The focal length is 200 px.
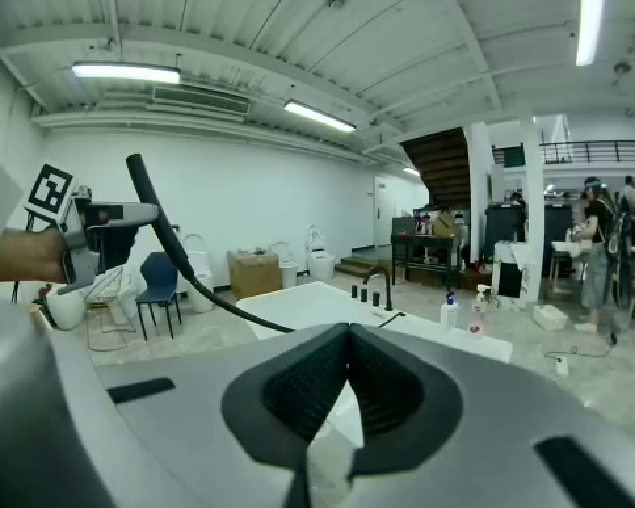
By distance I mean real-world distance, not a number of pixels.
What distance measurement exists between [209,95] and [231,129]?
0.638 meters

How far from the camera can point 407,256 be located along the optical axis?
3.252 meters

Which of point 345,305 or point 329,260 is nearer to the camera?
point 345,305

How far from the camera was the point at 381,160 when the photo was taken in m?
4.278

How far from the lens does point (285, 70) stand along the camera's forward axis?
158.5 cm

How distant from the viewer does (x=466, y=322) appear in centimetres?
171.1

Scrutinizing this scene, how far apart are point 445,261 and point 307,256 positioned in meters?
2.555

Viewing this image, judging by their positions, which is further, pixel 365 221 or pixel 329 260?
pixel 365 221

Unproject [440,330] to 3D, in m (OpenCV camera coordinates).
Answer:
(0.578, 0.387, 0.825)

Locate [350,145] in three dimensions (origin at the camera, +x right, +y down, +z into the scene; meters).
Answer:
(0.711, -2.472, 4.018)

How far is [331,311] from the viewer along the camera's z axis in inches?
58.32

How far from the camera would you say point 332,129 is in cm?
329.4

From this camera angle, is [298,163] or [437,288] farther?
[298,163]

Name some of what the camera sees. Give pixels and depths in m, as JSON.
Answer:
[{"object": "hose", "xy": [183, 264], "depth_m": 0.272}]

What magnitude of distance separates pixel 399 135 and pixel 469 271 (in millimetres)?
2605

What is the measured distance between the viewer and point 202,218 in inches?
111.46

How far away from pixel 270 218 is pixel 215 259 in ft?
3.729

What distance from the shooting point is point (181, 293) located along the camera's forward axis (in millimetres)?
2751
